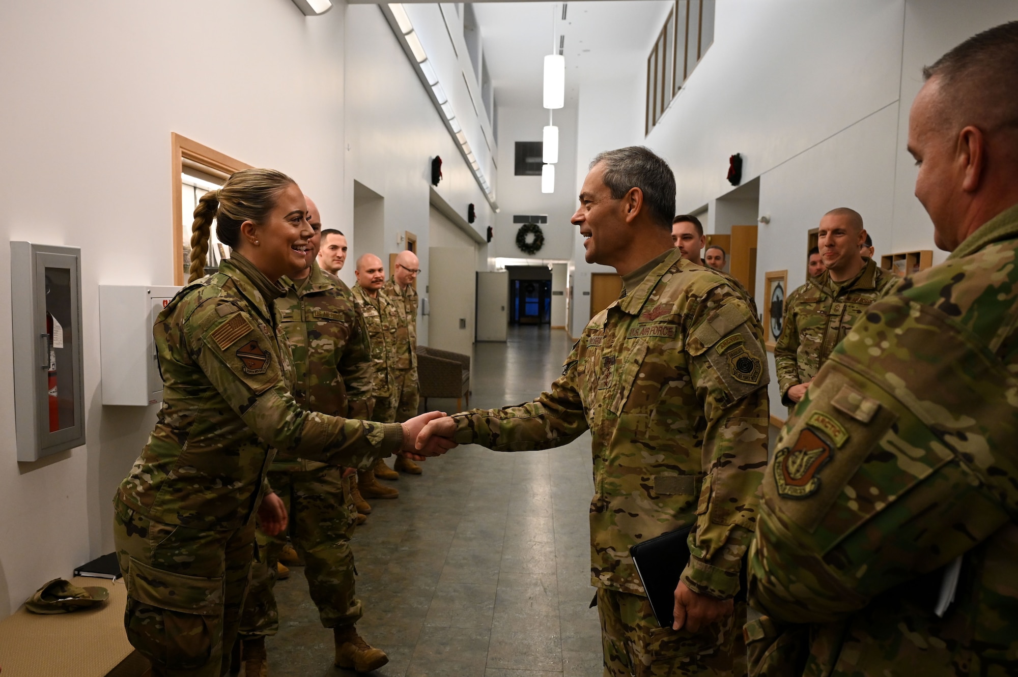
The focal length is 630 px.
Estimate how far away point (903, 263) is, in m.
4.20
